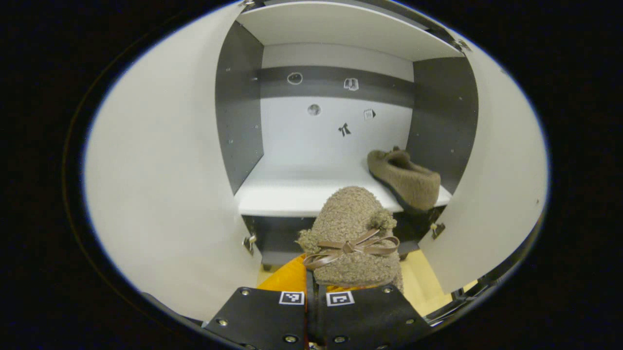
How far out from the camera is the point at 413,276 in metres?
0.262

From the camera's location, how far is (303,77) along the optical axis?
0.971 feet

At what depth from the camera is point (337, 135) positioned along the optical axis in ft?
1.240

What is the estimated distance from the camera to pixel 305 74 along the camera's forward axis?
292 millimetres

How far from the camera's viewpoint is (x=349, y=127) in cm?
36.6

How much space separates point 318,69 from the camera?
0.284 metres

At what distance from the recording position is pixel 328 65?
27.8 cm

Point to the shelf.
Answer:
(311, 191)
